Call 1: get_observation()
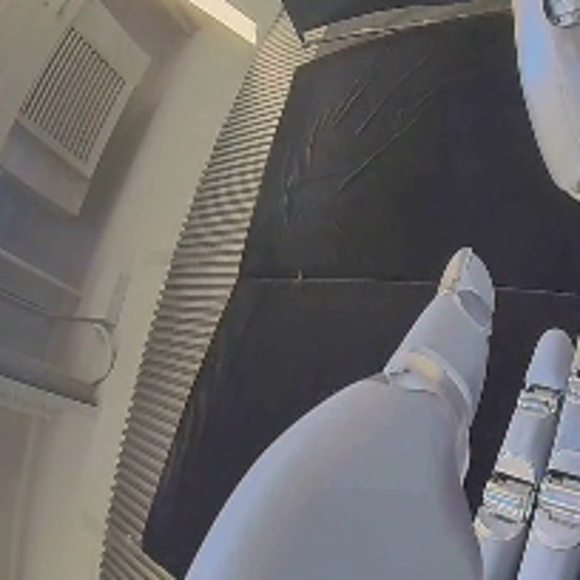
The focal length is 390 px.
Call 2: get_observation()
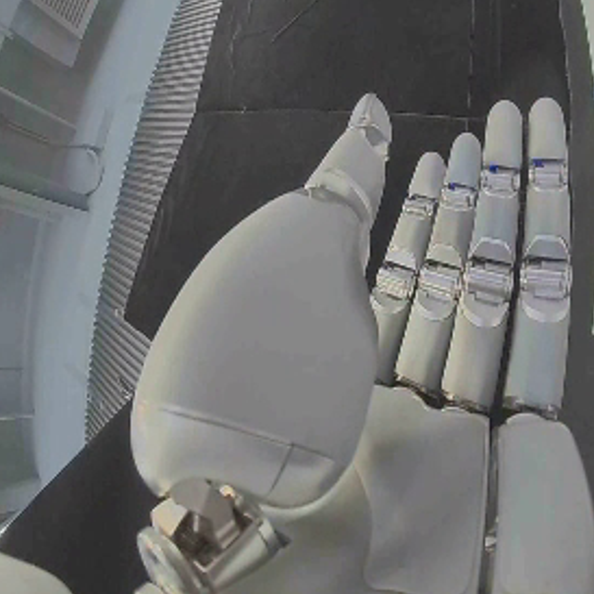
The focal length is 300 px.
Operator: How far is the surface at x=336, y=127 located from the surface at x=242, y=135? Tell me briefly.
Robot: Around 342 millimeters.
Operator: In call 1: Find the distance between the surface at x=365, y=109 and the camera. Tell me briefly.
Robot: Maybe 1129 millimeters.
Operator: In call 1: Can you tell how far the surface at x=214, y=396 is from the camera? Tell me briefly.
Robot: About 1141 millimeters.
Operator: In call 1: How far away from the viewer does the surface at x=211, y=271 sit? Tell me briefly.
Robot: About 1392 millimeters from the camera.
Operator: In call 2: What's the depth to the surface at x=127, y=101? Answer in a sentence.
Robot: The surface at x=127, y=101 sits about 1367 millimeters away.
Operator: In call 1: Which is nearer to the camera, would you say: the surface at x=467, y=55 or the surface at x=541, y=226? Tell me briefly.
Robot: The surface at x=541, y=226, it seems.
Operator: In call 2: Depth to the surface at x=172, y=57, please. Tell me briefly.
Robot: Depth: 1182 millimeters.
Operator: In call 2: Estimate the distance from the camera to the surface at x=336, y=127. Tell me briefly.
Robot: Roughly 741 millimeters.
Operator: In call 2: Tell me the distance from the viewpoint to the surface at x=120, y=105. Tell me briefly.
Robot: Roughly 1393 millimeters from the viewpoint.
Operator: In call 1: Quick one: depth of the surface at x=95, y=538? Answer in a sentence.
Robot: The camera is 1494 millimeters from the surface at x=95, y=538.
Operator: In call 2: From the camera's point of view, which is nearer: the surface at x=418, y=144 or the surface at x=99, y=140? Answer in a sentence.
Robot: It's the surface at x=418, y=144.
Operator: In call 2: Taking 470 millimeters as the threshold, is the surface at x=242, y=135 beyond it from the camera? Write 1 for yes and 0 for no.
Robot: 1
